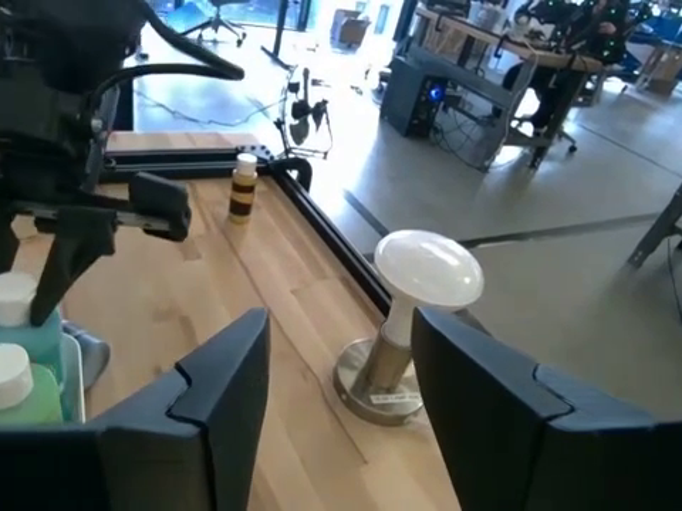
**Question:** What's the front-to-back distance from the point at (20, 260) to the point at (344, 176), relative to the camera? Round it.
**Answer:** 8 ft.

**Question:** Estimate the distance between the camera and the point at (512, 44). Round it.
**Answer:** 10 ft.

**Question:** What is the depth value of the point at (101, 244)? Round it.
**Answer:** 1 ft.

**Question:** Report the depth value at the point at (516, 129). Round it.
**Answer:** 12 ft.

**Question:** What's the distance to the point at (485, 322) from the camera position? Round it.
**Answer:** 7 ft.

**Question:** What's the length of the vector from the point at (485, 322) to the point at (556, 206)? Round it.
**Answer:** 5 ft.

